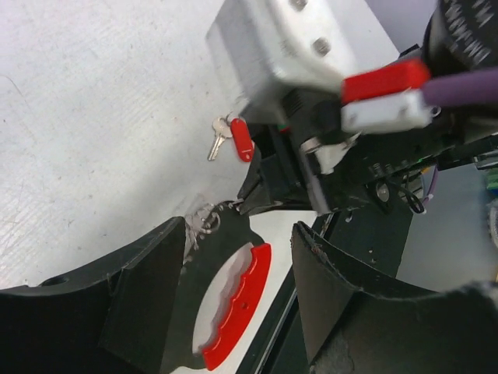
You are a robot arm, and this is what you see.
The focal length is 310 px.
**I need to know whether the red grip at (244, 301) is less than 10 centimetres from the hand's fingertips. Write 1 for yes and 0 for no.**
0

**how far the small silver key at (220, 126) from gripper fingers
(in centimetres) Tell me briefly.**
That's about 19 centimetres.

**If I'm looking through this camera, how far away is the red toothed key at (244, 146) (centimetres)? Tell me briefly.**
It's 33 centimetres away.

